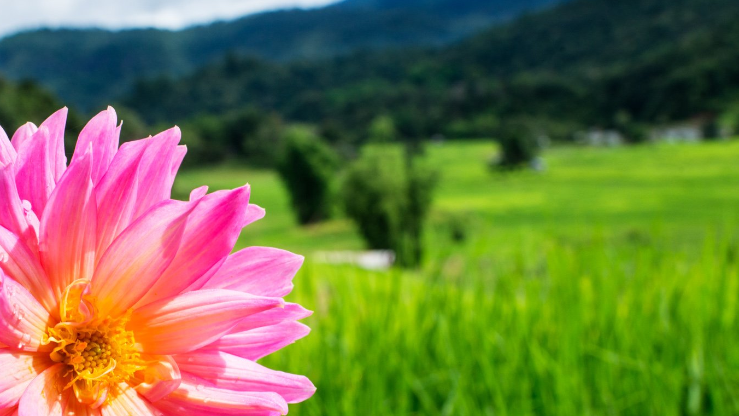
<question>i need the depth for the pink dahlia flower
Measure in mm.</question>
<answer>around 280 mm</answer>
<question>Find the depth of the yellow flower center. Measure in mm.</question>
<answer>around 279 mm</answer>
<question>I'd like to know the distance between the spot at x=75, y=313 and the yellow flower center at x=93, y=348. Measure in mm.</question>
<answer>around 15 mm</answer>
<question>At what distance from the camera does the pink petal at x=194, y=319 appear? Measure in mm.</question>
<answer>around 274 mm</answer>
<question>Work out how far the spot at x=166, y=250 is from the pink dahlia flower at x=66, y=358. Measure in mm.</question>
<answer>around 49 mm</answer>
